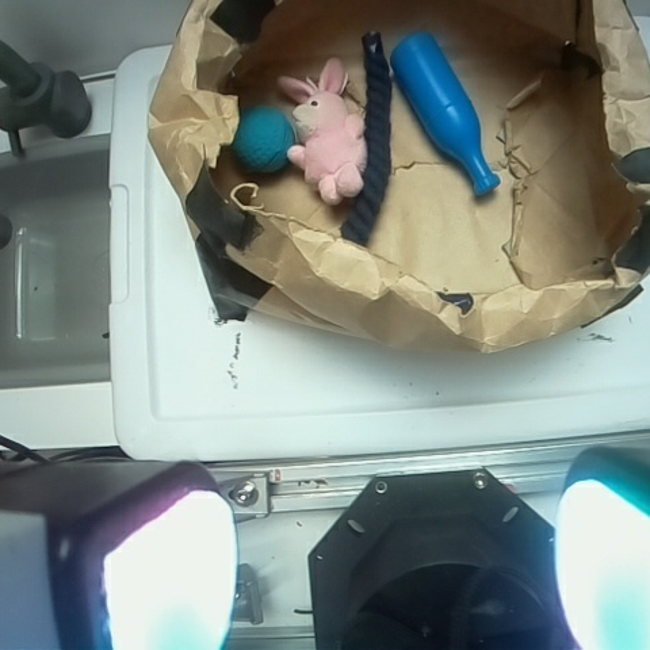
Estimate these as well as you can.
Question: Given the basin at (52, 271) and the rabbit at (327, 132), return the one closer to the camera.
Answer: The rabbit, it seems.

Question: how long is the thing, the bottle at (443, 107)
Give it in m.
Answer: It comes to about 0.113 m.

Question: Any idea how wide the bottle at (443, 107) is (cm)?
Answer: About 3.4 cm, judging by the image.

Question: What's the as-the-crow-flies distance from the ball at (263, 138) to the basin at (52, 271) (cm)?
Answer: roughly 19.6 cm

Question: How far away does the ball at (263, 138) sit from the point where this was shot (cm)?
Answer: Around 26.7 cm.

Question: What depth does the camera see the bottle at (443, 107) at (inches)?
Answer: 10.9 in or so.

